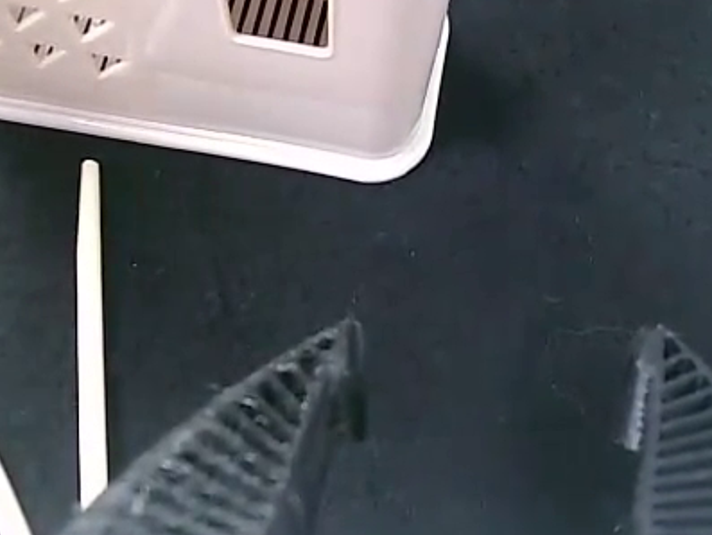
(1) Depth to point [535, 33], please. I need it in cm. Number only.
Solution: 23.6
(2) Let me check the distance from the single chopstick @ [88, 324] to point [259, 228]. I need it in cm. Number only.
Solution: 4.8
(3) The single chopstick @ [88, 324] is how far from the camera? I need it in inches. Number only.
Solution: 8.2
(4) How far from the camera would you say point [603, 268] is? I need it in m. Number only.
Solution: 0.214
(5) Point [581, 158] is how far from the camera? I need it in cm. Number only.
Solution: 22.3
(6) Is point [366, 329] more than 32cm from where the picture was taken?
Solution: No
